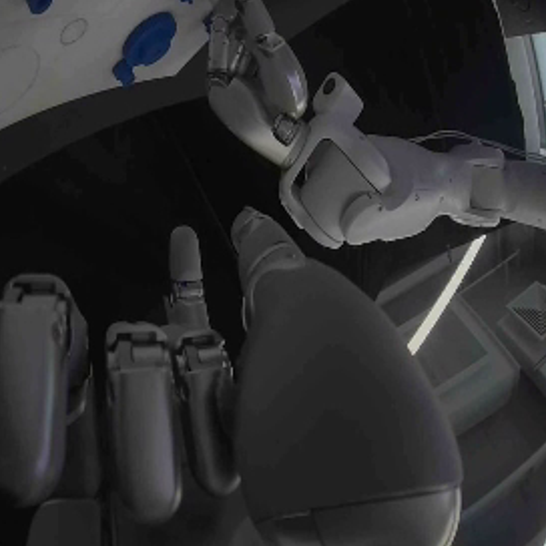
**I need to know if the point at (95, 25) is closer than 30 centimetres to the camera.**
yes

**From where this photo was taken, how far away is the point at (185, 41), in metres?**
0.301 metres or so.

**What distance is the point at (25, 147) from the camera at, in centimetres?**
Close to 21.6 centimetres.

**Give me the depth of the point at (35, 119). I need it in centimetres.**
19.7 centimetres.

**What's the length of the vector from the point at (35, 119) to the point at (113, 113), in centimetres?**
16.6 centimetres

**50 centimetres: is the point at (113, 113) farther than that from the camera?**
no

